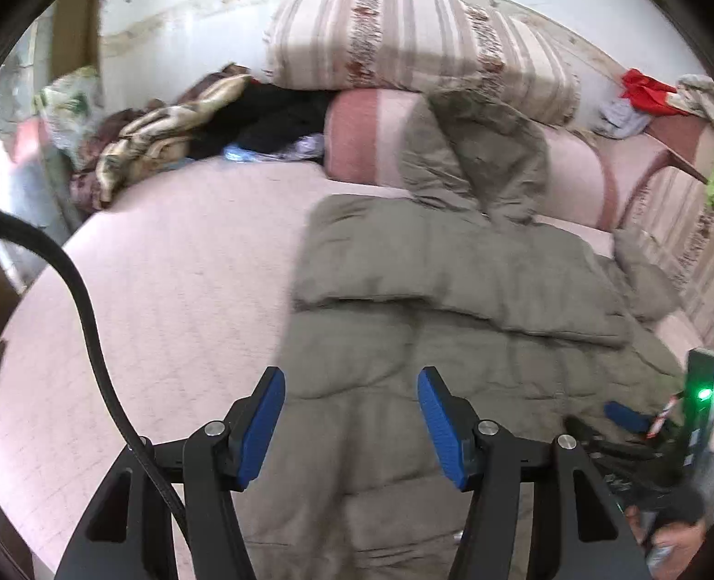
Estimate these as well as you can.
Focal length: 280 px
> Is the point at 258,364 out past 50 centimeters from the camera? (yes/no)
No.
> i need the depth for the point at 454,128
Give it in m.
0.406
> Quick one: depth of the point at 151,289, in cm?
28.1
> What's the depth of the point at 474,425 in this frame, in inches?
2.9
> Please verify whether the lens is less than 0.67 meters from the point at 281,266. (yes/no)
Yes.
